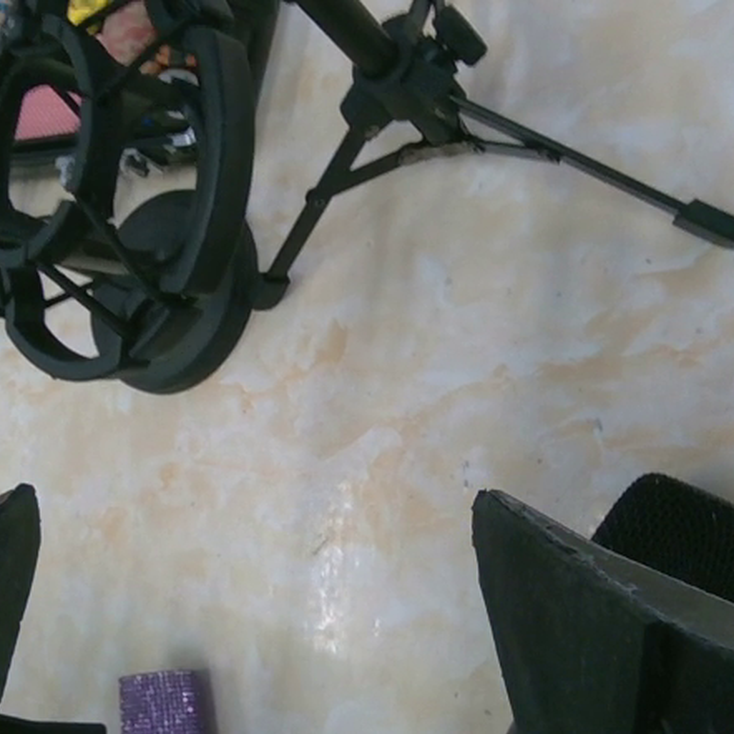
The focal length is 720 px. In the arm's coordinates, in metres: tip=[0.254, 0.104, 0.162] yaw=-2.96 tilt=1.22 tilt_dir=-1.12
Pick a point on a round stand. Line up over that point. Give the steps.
Round stand: pixel (223, 314)
Where the gripper would land: (499, 543)
Offset right in the picture ≈ -0.121 m
Offset up in the picture ≈ 0.113 m
Picture right, in the arm's axes = (cos(yaw), sin(yaw)) = (cos(-2.96), sin(-2.96)) = (-0.984, -0.181)
Picture up, in the arm's axes = (-sin(yaw), cos(yaw)) = (0.181, -0.984)
Move = offset right * picture right + offset up * picture up = -0.121 * (-0.984, -0.181) + 0.113 * (0.181, -0.984) = (0.140, -0.089) m
Target = tip + move = (0.254, 0.104) + (0.140, -0.089) = (0.394, 0.015) m
Length of the move = sqrt(0.140^2 + (-0.089)^2) = 0.166 m
Already lined up (within 0.02 m)? 0.166 >= 0.02, so no
